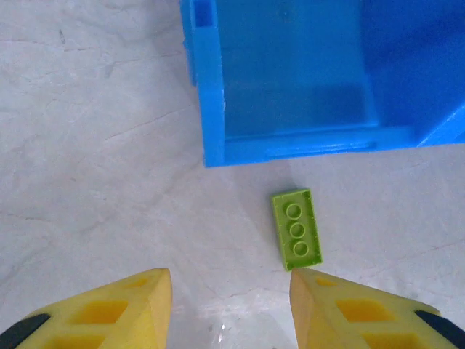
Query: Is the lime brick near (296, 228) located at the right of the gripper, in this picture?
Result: Yes.
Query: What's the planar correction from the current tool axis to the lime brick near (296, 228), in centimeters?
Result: Right: 5.6 cm, down: 6.9 cm.
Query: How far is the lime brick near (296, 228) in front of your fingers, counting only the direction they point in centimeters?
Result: 12.3 cm.
